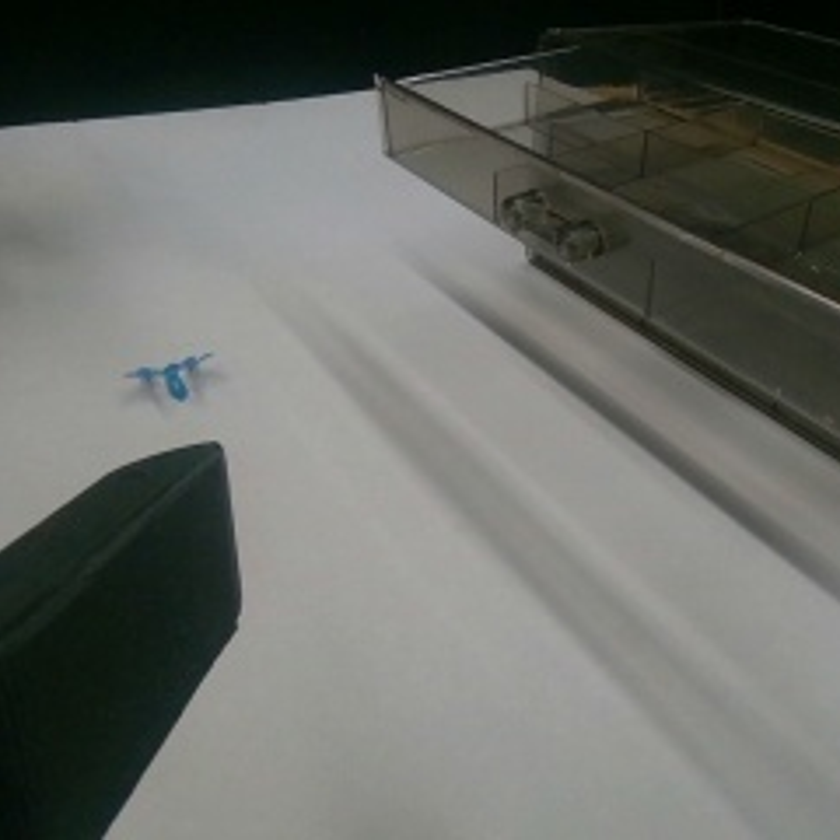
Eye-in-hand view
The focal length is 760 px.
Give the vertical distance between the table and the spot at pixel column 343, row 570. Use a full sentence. Measured up from the table, the spot at pixel column 343, row 570 is at 0.0 cm.
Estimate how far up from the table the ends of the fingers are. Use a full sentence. The fingertips are 9.8 cm off the table.
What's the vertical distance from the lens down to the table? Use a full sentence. The camera is 17.1 cm above the table.
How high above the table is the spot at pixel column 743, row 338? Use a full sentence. Relative to the table, the height of the spot at pixel column 743, row 338 is 8.0 cm.
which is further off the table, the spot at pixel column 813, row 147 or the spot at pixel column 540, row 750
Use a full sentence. The one that's higher is the spot at pixel column 813, row 147.
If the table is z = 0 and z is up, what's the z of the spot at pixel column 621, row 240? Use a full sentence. The spot at pixel column 621, row 240 is 8.8 cm above the table.
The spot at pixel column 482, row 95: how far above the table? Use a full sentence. The spot at pixel column 482, row 95 is 8.7 cm above the table.
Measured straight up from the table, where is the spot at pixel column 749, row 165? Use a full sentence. Measured up from the table, the spot at pixel column 749, row 165 is at 8.4 cm.
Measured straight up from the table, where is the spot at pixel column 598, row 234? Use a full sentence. The spot at pixel column 598, row 234 is 8.7 cm above the table.
